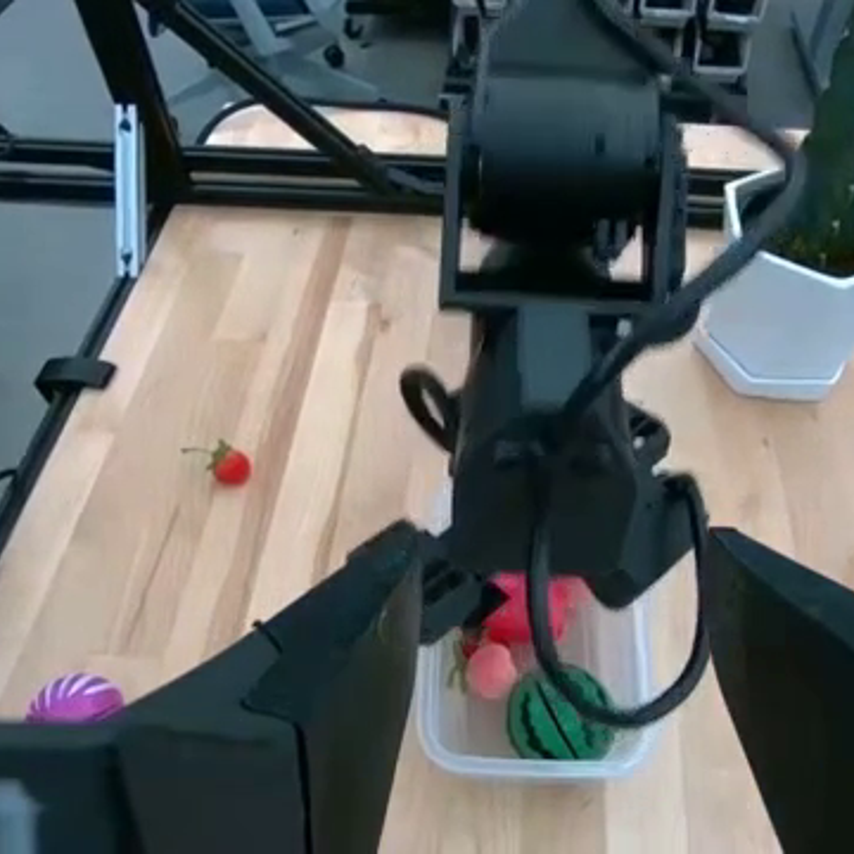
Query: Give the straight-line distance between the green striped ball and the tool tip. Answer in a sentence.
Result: The gap from the gripper tips to the green striped ball is around 33.6 centimetres.
